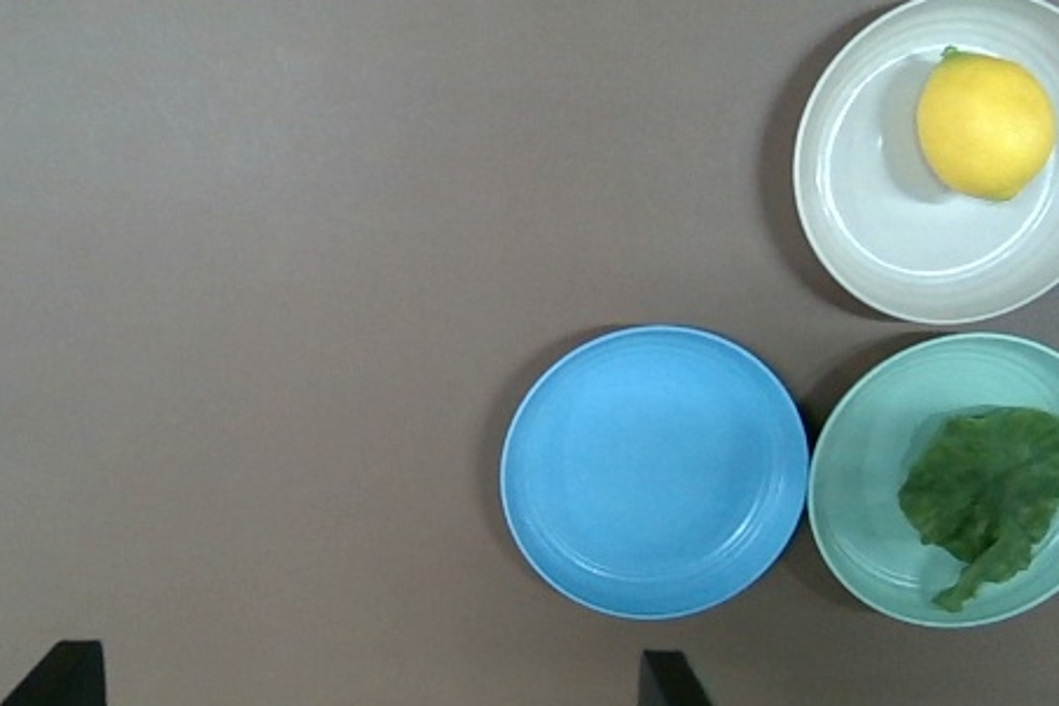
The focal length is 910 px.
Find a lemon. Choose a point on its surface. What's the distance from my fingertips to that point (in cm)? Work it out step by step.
Where the fingertips would meet: at (373, 693), depth ≈ 16.4 cm
Lemon: at (987, 120), depth ≈ 49.6 cm
Ahead = object depth − fingertip depth = 49.6 − 16.4 = 33.2 cm
Right of the fingertips ≈ 31.8 cm
Down from the fingertips ≈ -19.0 cm
Straight-line distance = √(ahead² + right² + down²) = √(33.2² + 31.8² + (-19.0)²) = 49.7 cm
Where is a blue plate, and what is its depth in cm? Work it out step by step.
Pixel: (653, 459)
Opposite edges: (501, 473), (805, 473)
Size in the image = 805 − 501 = 304 px
Actual size ≈ 19.7 cm
Depth = focal length × actual size / size in the image = 910 × 19.7 / 304 = 59.0 cm
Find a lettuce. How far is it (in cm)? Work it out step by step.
Pixel: (980, 494)
Opposite edges: (913, 468), (1044, 534)
Size in the image = √((1044 − 913)² + (534 − 468)²) = 147 px
Actual size ≈ 9.4 cm
Depth = focal length × actual size / size in the image = 910 × 9.4 / 147 = 58.2 cm
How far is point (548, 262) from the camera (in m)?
0.584
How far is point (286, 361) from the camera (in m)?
0.604
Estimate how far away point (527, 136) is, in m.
0.571
